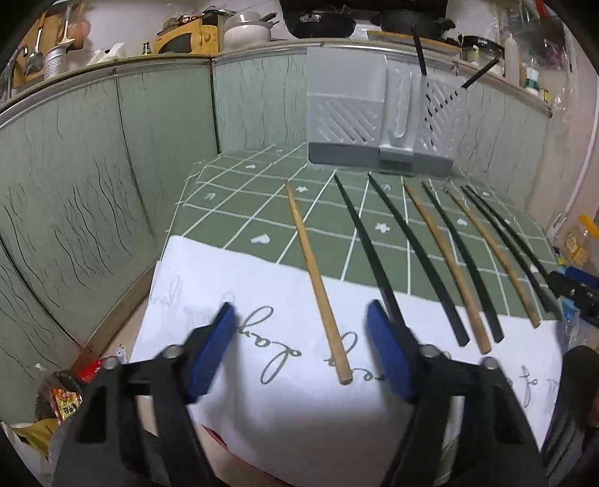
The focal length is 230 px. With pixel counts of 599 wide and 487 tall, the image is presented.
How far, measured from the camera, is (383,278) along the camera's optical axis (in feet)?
0.51

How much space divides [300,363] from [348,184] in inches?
8.87

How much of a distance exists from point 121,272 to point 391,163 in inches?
29.98

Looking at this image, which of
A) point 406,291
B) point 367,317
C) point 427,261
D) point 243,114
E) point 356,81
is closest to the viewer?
point 367,317

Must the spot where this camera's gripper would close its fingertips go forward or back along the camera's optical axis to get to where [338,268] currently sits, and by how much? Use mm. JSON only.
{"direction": "forward", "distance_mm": 34}

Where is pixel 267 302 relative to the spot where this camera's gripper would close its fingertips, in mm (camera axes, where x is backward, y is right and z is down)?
(-9, -20, -2)

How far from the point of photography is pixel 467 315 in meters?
0.12

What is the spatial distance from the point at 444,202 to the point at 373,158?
12.0 centimetres

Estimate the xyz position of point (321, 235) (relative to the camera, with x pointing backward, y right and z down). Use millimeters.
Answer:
(-195, 18, -12)

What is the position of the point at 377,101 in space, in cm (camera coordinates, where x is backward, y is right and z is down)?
(-24.8, 10.4, -19.7)

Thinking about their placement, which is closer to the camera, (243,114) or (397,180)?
(397,180)

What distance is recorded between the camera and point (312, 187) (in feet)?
0.88

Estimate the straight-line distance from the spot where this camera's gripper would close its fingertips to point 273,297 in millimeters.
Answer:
21

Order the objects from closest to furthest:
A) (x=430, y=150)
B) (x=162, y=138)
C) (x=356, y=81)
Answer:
(x=356, y=81), (x=430, y=150), (x=162, y=138)

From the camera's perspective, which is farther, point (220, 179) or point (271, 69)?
point (271, 69)

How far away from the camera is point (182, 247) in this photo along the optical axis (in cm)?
18.2

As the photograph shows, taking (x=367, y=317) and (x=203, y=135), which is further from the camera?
(x=203, y=135)

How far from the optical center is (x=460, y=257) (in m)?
0.17

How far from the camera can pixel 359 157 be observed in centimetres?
30.5

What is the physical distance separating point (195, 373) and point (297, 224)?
0.16 meters

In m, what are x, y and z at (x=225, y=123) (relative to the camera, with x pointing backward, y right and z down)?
(-0.816, -0.307, -0.521)

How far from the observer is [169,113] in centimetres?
58.5

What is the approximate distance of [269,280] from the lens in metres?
0.15

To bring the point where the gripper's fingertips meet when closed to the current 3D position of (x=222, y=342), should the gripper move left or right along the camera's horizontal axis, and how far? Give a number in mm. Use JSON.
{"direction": "left", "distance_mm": 35}

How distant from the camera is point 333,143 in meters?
0.29

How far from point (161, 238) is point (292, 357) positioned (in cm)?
78.9

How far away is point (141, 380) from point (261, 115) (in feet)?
2.95
